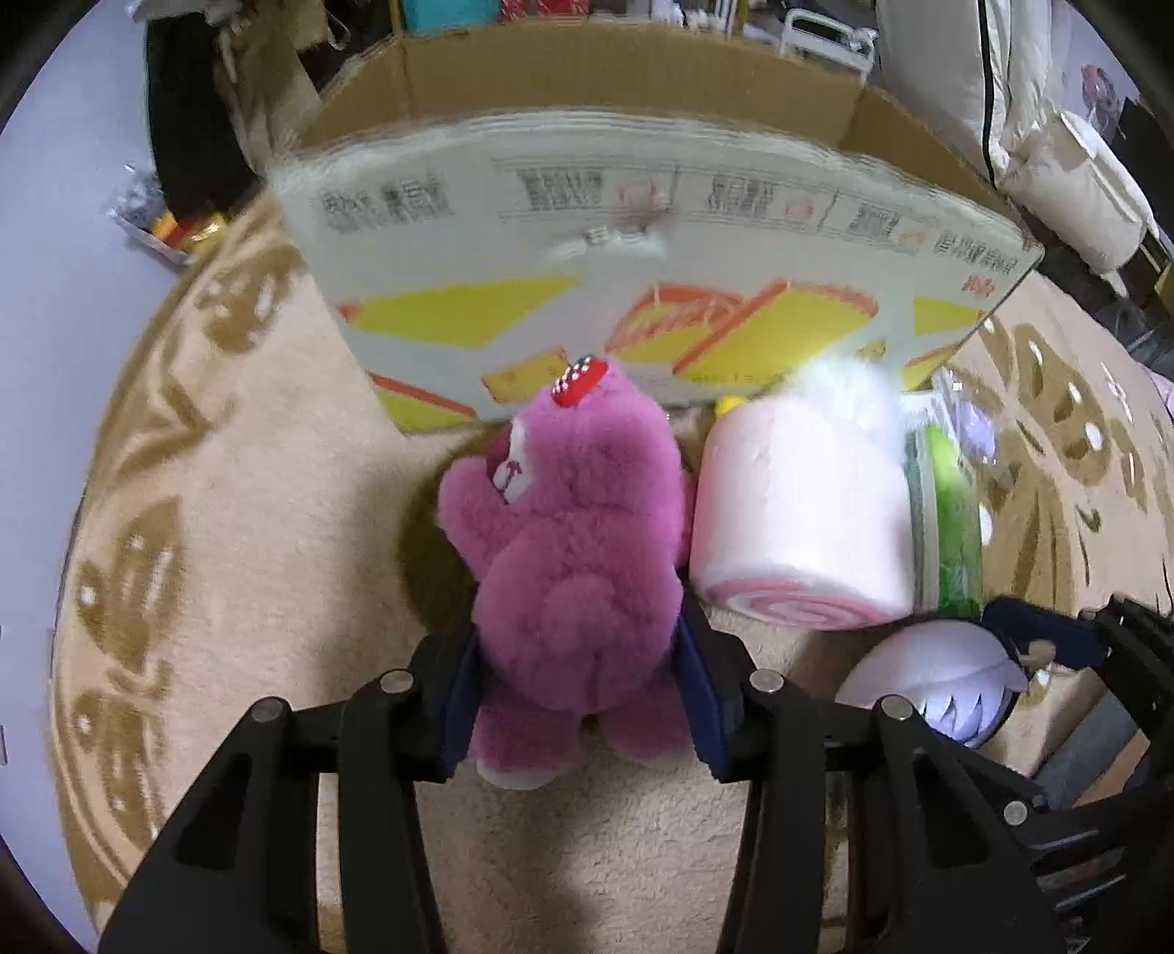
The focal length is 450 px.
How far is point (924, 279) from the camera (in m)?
0.106
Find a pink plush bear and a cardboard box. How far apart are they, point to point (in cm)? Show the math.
Pink plush bear: at (569, 528), depth ≈ 10.2 cm
Cardboard box: at (486, 240), depth ≈ 8.7 cm
Offset across the image ≈ 6.5 cm
Depth offset = 10.2 − 8.7 = 1.5 cm
Distance = √(offset across the image² + depth offset²) = √(6.5² + 1.5²) = 6.7 cm
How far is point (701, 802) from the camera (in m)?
0.119
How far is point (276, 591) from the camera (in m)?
0.136
